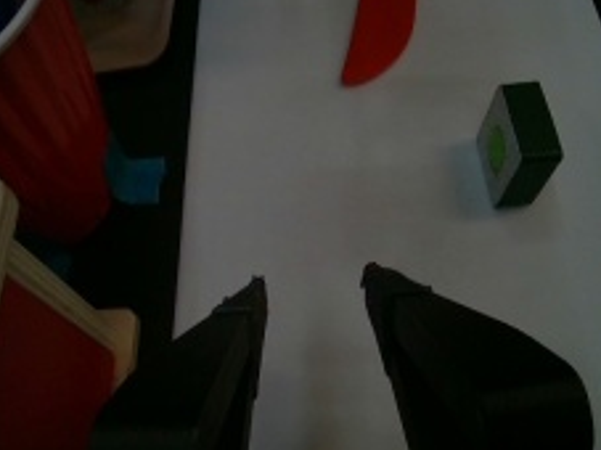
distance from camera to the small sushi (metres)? 0.179
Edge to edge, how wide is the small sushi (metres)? 0.034
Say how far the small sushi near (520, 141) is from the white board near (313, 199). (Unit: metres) 0.099
